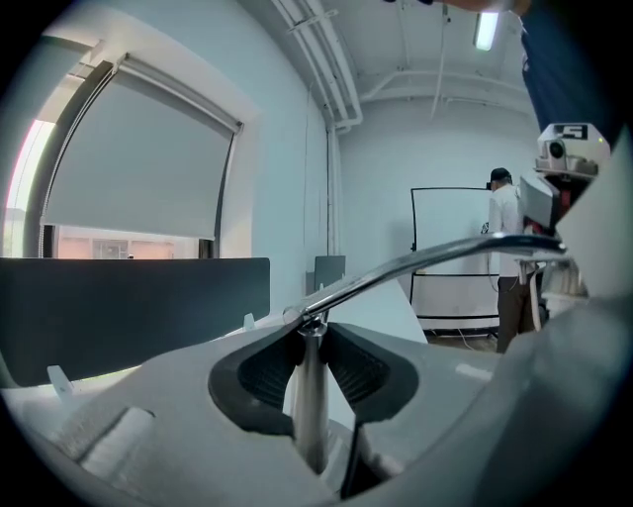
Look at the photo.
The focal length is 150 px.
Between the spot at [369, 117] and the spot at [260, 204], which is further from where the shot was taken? The spot at [369, 117]
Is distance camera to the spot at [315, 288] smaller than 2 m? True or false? True
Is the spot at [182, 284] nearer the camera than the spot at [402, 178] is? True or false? True
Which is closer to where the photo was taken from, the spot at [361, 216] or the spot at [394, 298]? The spot at [394, 298]
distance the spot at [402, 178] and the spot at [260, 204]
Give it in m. 1.807 m
